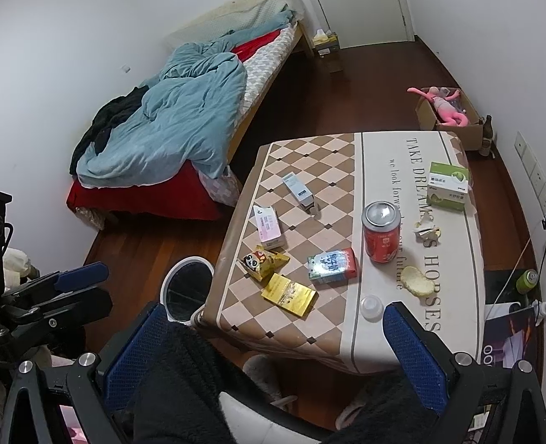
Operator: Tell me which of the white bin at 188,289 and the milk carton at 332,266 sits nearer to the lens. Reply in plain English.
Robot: Of the white bin at 188,289 and the milk carton at 332,266, nearest the camera position is the milk carton.
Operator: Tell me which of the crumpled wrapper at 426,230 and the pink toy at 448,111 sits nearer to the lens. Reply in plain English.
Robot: Of the crumpled wrapper at 426,230 and the pink toy at 448,111, nearest the camera position is the crumpled wrapper.
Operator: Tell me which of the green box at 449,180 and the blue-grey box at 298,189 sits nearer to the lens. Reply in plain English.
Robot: Of the green box at 449,180 and the blue-grey box at 298,189, nearest the camera position is the green box.
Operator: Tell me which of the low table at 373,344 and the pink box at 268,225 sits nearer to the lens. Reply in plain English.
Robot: Of the low table at 373,344 and the pink box at 268,225, nearest the camera position is the low table.
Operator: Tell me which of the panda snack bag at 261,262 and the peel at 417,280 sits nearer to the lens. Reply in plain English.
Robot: Of the panda snack bag at 261,262 and the peel at 417,280, nearest the camera position is the peel.
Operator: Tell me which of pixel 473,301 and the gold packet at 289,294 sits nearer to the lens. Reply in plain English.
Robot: Of pixel 473,301 and the gold packet at 289,294, nearest the camera position is pixel 473,301.
